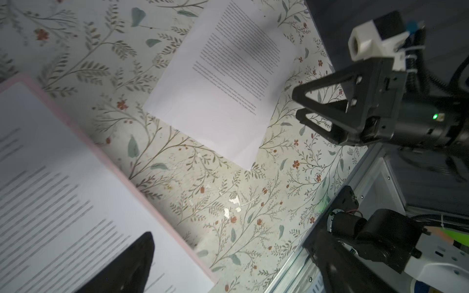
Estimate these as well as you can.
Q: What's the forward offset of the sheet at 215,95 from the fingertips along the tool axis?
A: 247 mm.
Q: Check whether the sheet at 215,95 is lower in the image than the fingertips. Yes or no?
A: No.
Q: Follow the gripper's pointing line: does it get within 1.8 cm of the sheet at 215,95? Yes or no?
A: No.
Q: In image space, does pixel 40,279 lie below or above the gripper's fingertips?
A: Below.
